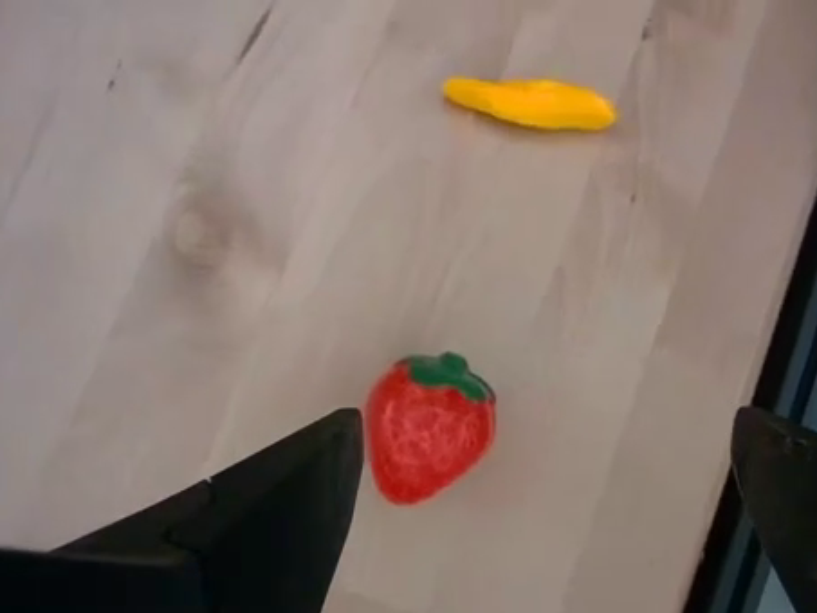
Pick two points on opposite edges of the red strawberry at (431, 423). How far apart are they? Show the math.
Actual span ≈ 4.2 cm
Edge pixels: (424, 356), (439, 490)
Span in the image = sqrt((439 - 424)^2 + (490 - 356)^2) = 135 px
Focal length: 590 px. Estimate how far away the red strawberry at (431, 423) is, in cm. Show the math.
Depth = focal length * actual span / span in the image = 590 * 4.2 / 135 = 18.4 cm
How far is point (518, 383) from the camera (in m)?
0.212
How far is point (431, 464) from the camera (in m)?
0.174
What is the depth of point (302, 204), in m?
0.204
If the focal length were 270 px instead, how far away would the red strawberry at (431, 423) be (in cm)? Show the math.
Depth = focal length * actual span / span in the image = 270 * 4.2 / 135 = 8.4 cm
